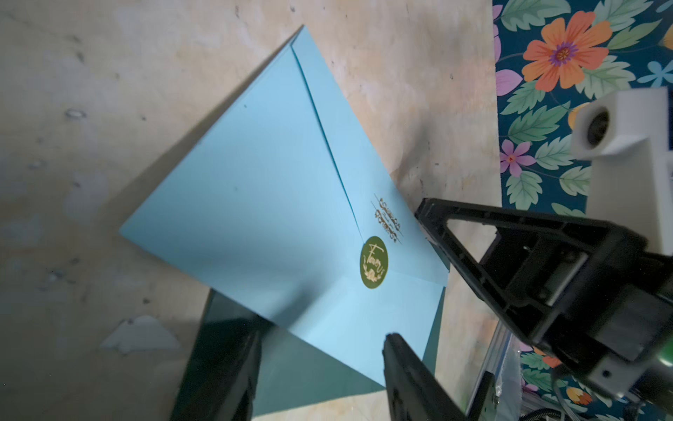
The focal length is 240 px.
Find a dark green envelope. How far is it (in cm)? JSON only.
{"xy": [302, 367], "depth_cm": 11.2}
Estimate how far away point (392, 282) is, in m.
0.162
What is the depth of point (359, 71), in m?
0.140
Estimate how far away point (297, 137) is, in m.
0.107
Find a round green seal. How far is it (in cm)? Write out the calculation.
Location: (373, 263)
Opposite edges: (373, 288), (375, 236)
Size in pixels = sqrt((375 - 373)^2 + (288 - 236)^2) = 52 px
Actual size ≈ 3.1 cm
Distance from the camera = focal length * actual size / size in pixels = 240 * 3.1 / 52 = 14.3 cm
